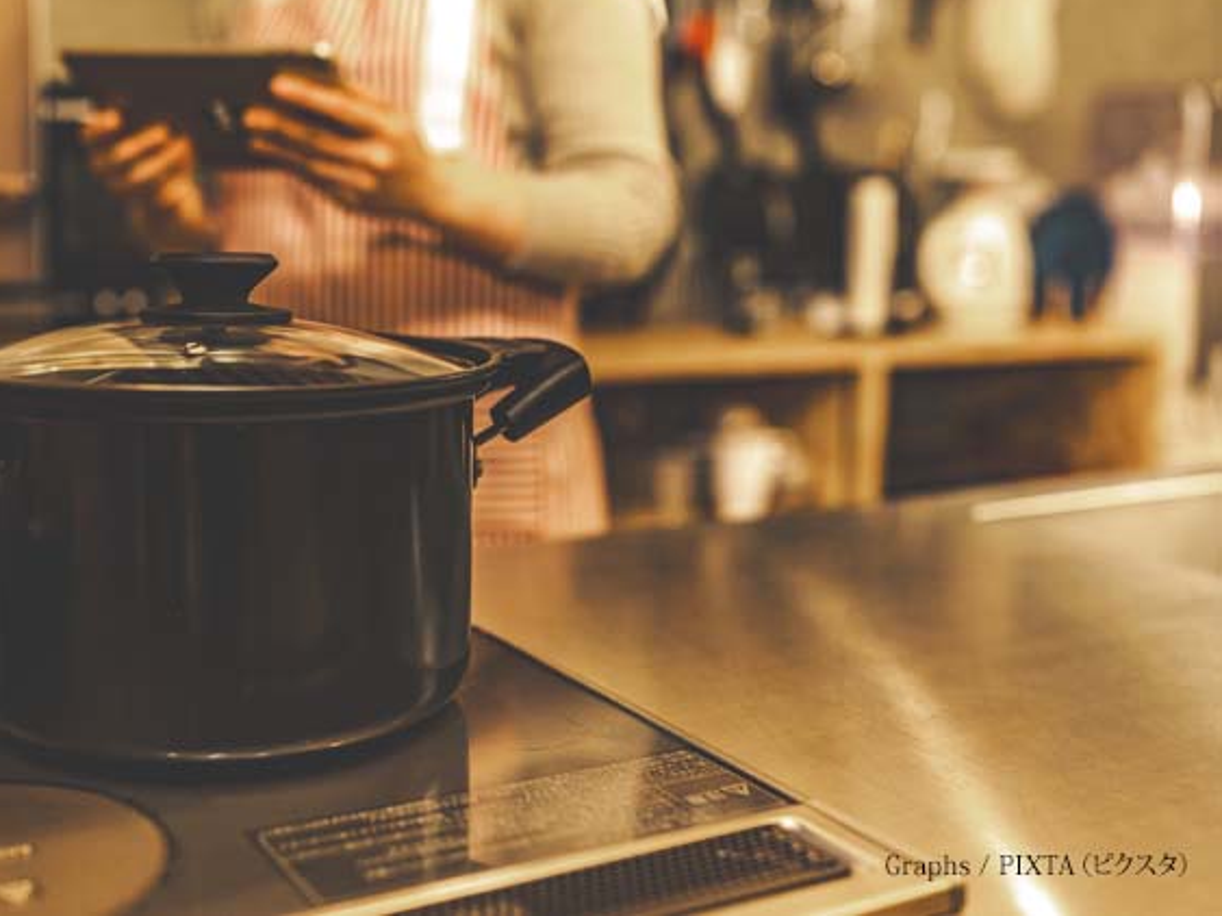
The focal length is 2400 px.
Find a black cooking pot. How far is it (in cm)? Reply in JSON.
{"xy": [209, 515], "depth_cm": 109.3}
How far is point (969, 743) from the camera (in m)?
1.233
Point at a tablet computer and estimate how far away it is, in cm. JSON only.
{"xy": [196, 90], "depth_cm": 158.5}
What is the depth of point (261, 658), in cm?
111.1
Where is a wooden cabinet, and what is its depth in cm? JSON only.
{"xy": [880, 404], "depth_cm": 300.3}
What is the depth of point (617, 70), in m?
1.898
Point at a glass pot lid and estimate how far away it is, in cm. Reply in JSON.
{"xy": [207, 341], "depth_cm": 112.9}
